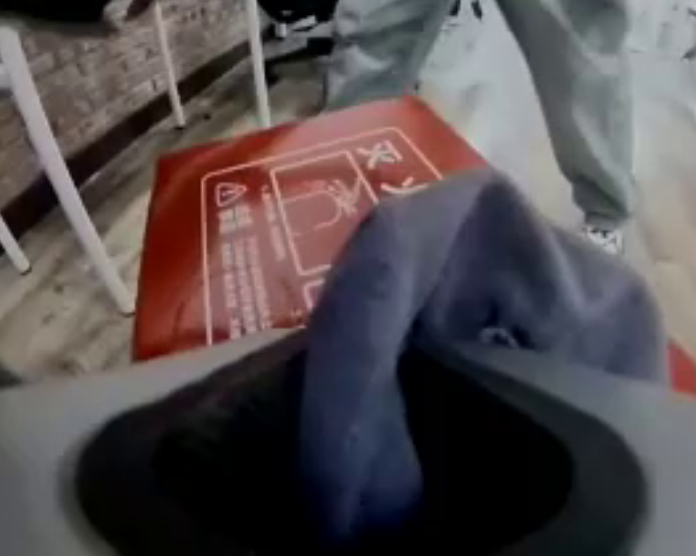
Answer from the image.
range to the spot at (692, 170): 107.3cm
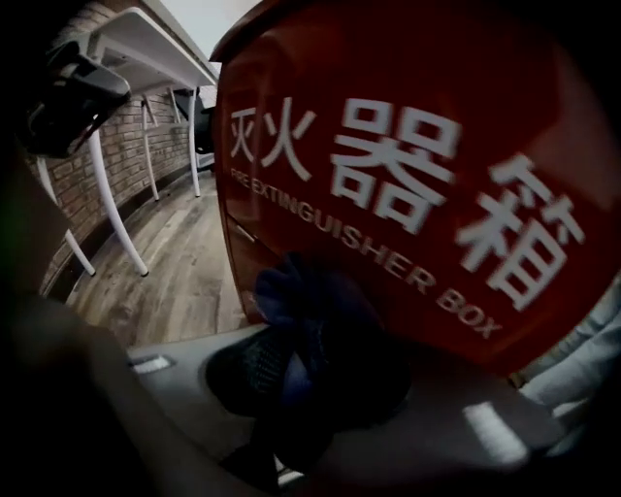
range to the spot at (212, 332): 32.7cm
